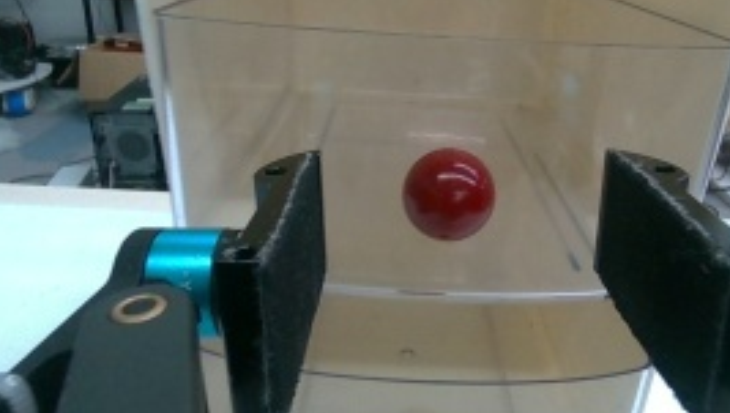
Of the spot at pixel (567, 4) and the spot at pixel (258, 247), the one in front from the camera's view is the spot at pixel (258, 247).
In this image, the depth of the spot at pixel (66, 42) is roughly 278.6 centimeters.
The picture puts the spot at pixel (572, 31) at a depth of 23.0 centimeters.
Between the spot at pixel (132, 135) and the spot at pixel (520, 17), the object deeper in the scene is the spot at pixel (132, 135).
The spot at pixel (149, 181) is at a depth of 155.9 centimeters.
The distance of the spot at pixel (149, 181) from the spot at pixel (567, 4) is about 146.5 centimeters.
